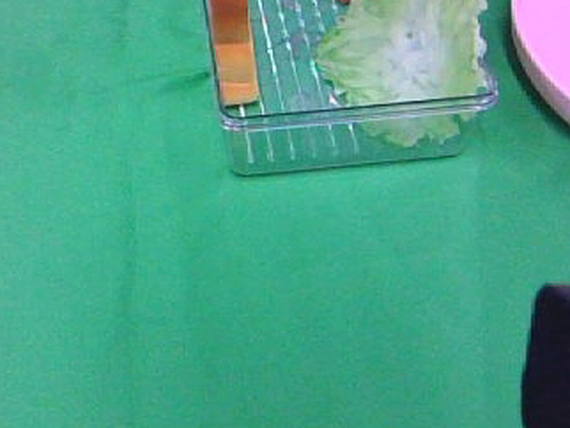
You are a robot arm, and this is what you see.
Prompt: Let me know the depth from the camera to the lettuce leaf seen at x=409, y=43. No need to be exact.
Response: Looks like 48 centimetres.

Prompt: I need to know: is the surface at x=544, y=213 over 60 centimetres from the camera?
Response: No.

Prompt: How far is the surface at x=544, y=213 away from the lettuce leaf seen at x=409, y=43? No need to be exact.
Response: My estimate is 11 centimetres.

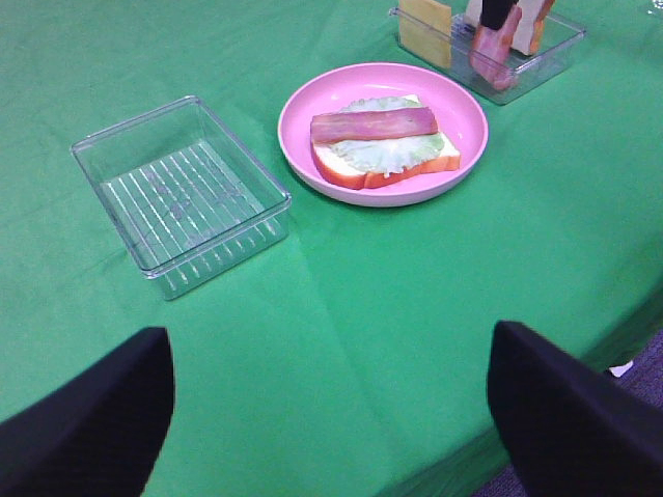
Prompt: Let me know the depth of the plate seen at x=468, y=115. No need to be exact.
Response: Looks like 53 centimetres.

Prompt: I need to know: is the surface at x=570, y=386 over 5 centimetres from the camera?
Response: Yes.

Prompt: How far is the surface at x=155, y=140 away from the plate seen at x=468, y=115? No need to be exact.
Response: My estimate is 32 centimetres.

